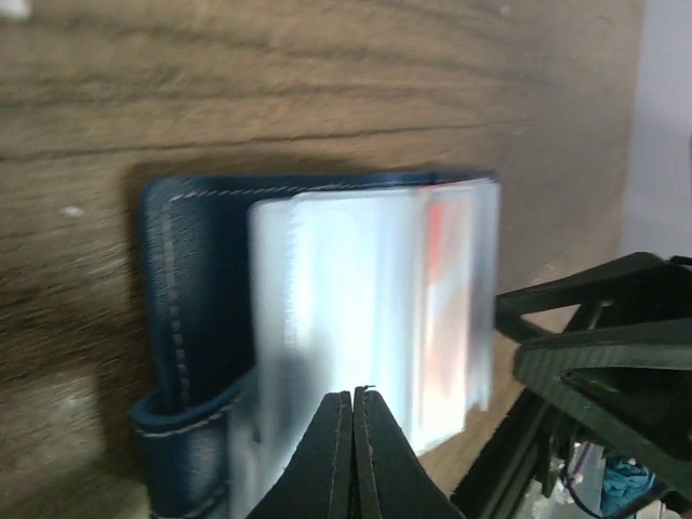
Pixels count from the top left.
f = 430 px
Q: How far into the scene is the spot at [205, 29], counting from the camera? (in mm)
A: 83
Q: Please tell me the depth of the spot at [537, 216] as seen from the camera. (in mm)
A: 266
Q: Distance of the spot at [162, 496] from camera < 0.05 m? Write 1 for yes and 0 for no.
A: 0
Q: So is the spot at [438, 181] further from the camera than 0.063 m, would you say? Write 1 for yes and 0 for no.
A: 1
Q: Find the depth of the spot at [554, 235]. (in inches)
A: 11.9
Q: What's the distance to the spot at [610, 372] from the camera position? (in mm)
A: 156
